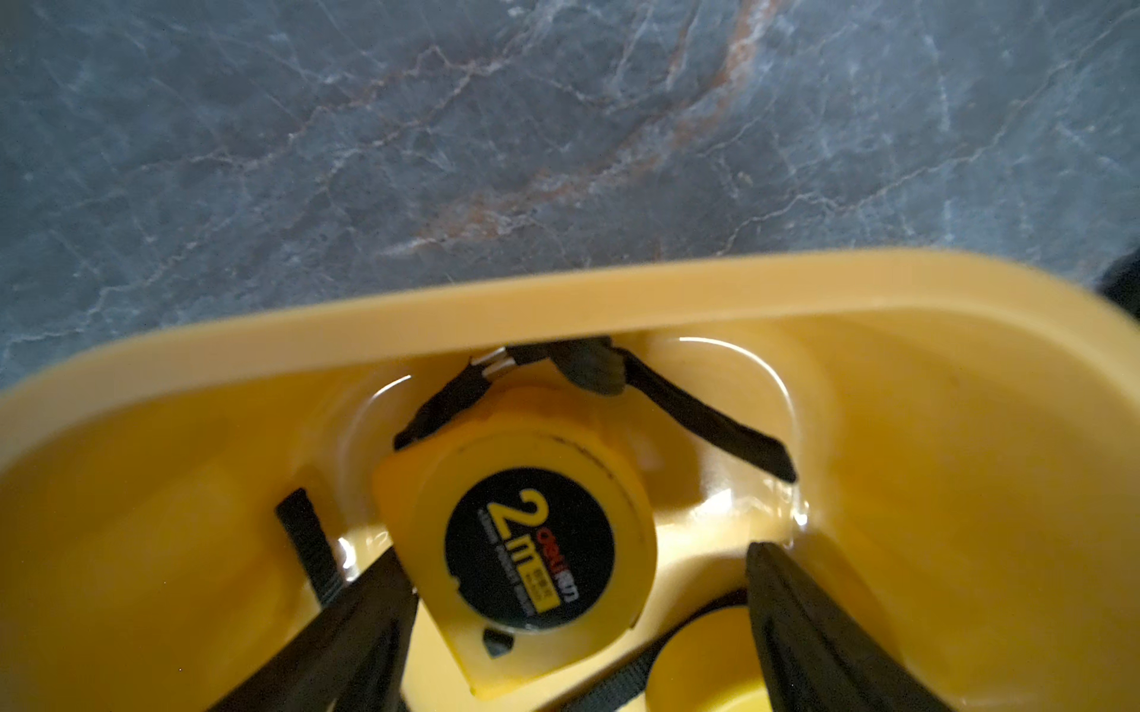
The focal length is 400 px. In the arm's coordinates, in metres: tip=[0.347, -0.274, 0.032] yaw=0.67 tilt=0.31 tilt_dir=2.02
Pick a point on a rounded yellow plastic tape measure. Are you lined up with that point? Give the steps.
Rounded yellow plastic tape measure: pixel (516, 510)
Spot straight below the gripper: (576, 570)
Offset right in the image ≈ -0.013 m
Offset up in the image ≈ 0.024 m
Image right, in the arm's axes = (cos(yaw), sin(yaw)) = (cos(0.67), sin(0.67)) = (0.784, 0.621)
Image up, in the arm's axes = (-sin(yaw), cos(yaw)) = (-0.621, 0.784)
Move = offset right * image right + offset up * image up = -0.013 * (0.784, 0.621) + 0.024 * (-0.621, 0.784) = (-0.025, 0.011) m
New position = tip + move = (0.347, -0.274) + (-0.025, 0.011) = (0.322, -0.263) m
Distance to move = sqrt((-0.025)^2 + 0.011^2) = 0.027 m
Lined up (within 0.02 m)? 0.027 >= 0.02, so no
